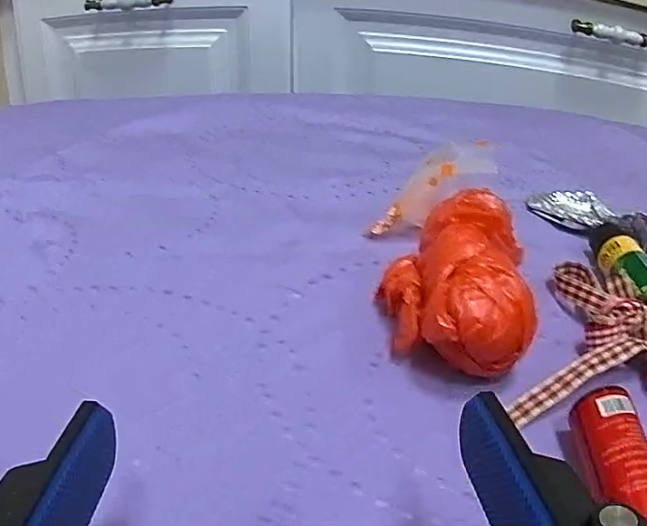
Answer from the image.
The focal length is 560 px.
[request] Tell me the distance from the viewpoint to the surface at x=297, y=176. Measure in millimetres. No need to be exact. Digits only.
[reply] 334
[request] Which is the far one, the surface at x=59, y=208 or the orange bags near x=463, y=295?
[reply] surface at x=59, y=208
[request] Tell me which of the surface at x=2, y=273 and the surface at x=509, y=343 sits nearer to the lens.
[reply] surface at x=509, y=343
[request] how far away is the surface at x=408, y=176 from the camera in this shot
Measure in millimetres. No need to be exact. Digits only.
[reply] 341
